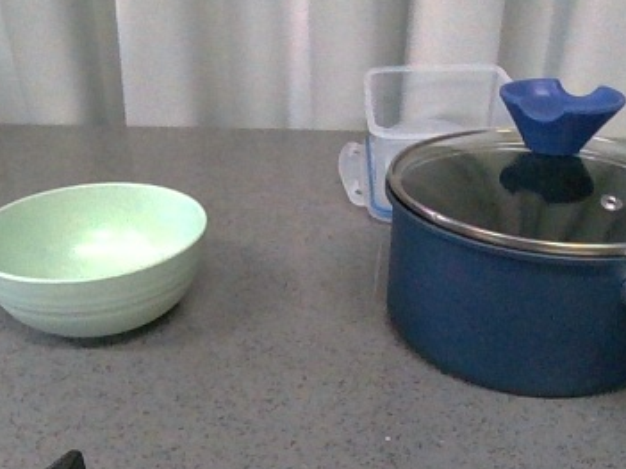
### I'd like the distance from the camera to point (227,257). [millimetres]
497 millimetres.

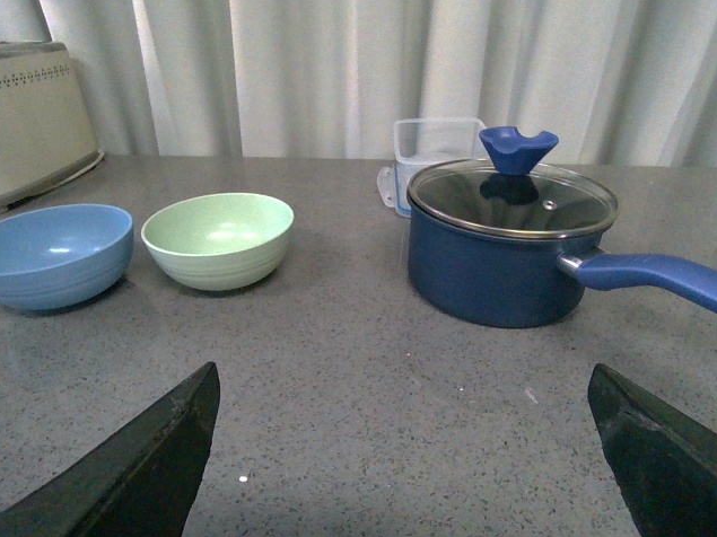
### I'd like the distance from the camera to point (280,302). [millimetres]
390 millimetres.

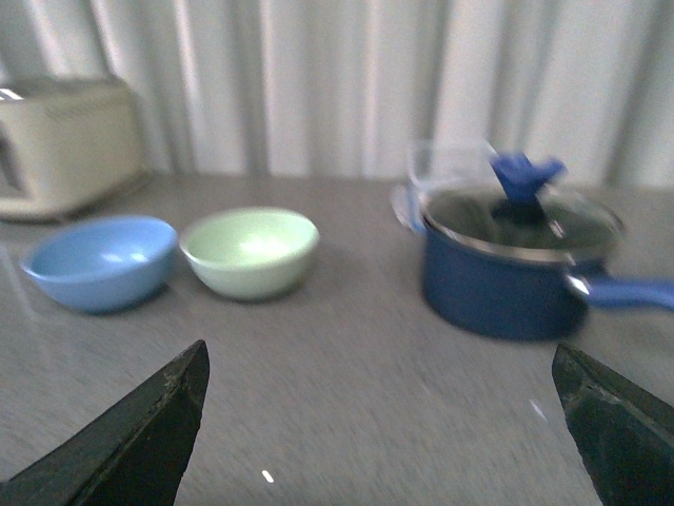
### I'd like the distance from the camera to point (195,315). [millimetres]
398 millimetres.

